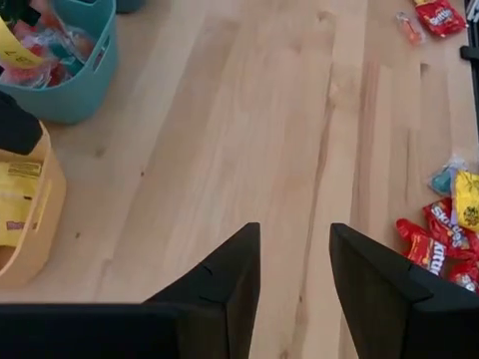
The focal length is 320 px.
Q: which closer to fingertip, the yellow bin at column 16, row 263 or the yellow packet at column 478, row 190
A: The yellow bin
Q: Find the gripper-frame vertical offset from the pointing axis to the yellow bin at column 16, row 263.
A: 7.8 centimetres down
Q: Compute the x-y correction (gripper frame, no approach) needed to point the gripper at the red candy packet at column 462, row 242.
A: 21.5 centimetres right, 14.1 centimetres down
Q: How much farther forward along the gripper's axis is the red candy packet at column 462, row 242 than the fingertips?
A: 23.7 centimetres
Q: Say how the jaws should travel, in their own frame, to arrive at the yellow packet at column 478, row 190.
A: 24.7 centimetres right, 9.0 centimetres down, 27.7 centimetres forward
